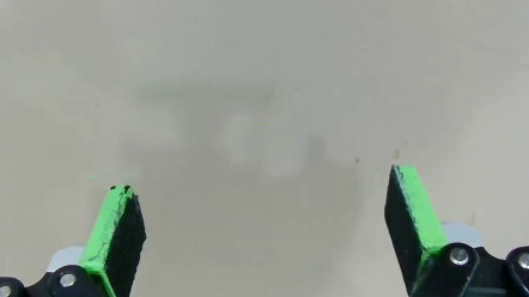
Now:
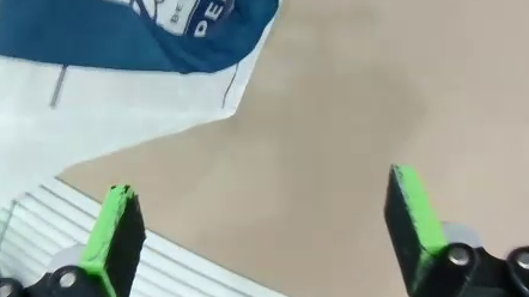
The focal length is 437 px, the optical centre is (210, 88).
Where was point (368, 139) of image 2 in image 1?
[199, 174]
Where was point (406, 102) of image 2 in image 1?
[277, 126]
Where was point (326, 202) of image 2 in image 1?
hidden
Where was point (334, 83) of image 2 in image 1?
[163, 69]
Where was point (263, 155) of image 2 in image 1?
[25, 162]
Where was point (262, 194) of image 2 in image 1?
[13, 226]
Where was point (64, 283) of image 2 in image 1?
on the gripper
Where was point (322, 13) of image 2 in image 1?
out of view
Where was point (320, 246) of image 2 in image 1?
out of view
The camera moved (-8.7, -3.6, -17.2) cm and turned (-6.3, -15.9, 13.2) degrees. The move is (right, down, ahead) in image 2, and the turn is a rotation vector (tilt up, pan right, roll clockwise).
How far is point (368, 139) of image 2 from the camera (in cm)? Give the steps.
Same point in image 1: (199, 174)
Lens distortion: too large to triangulate
Depth by eye ≈ 41.9 cm
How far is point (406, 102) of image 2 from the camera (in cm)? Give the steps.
Same point in image 1: (277, 126)
Lens distortion: too large to triangulate
Depth by eye ≈ 40.7 cm
